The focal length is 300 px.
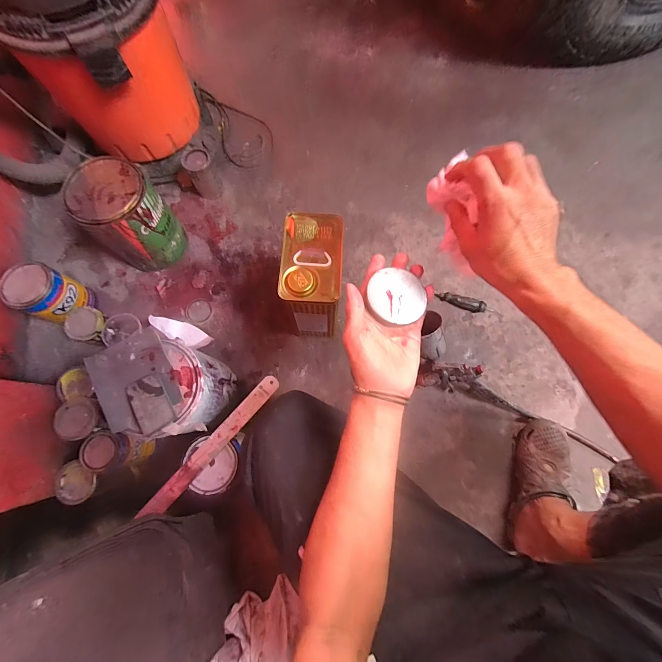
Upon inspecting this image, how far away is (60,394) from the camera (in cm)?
59.4

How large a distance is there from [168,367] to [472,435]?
64.3 centimetres

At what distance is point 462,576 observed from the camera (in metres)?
0.339

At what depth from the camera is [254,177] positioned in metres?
0.881

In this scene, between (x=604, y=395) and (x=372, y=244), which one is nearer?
(x=604, y=395)

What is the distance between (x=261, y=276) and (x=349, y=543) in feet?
2.048

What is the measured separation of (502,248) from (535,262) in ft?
0.111

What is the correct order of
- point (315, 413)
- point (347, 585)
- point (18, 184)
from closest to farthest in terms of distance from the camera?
point (347, 585) < point (315, 413) < point (18, 184)

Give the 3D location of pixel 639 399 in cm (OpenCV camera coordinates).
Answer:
(25.1, 5.6, 24.8)

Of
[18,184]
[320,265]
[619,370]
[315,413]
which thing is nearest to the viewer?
[619,370]

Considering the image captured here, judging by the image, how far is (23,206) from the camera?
0.792 m

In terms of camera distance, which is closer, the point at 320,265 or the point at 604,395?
the point at 604,395

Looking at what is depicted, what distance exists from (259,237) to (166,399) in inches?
19.54

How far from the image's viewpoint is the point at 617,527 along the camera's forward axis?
18.00 inches

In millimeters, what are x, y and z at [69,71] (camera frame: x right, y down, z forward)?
(-503, -499, 586)

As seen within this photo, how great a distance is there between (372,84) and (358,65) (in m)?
0.090

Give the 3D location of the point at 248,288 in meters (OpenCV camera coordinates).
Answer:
(-0.209, -0.107, 0.770)

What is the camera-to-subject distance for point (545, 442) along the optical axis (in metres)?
0.639

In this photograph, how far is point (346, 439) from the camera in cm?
33.6

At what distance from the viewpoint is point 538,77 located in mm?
975

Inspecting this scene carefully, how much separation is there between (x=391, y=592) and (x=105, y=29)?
3.225 ft

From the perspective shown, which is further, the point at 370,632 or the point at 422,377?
the point at 422,377

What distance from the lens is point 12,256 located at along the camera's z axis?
2.411 ft
